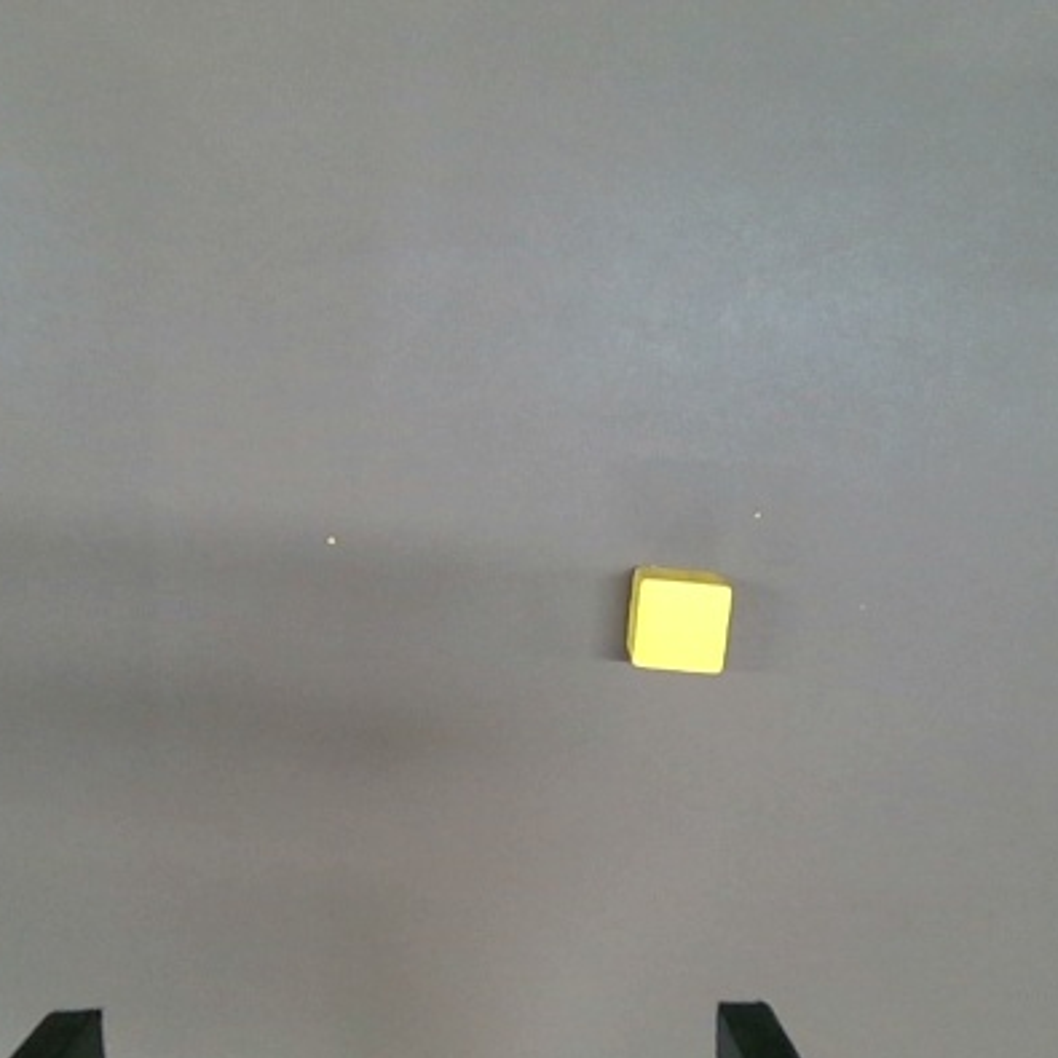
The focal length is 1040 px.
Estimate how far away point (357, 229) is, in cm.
57.4
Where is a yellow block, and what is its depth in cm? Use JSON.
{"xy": [678, 609], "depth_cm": 55.8}
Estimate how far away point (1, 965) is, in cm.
69.8
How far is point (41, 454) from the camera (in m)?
0.616
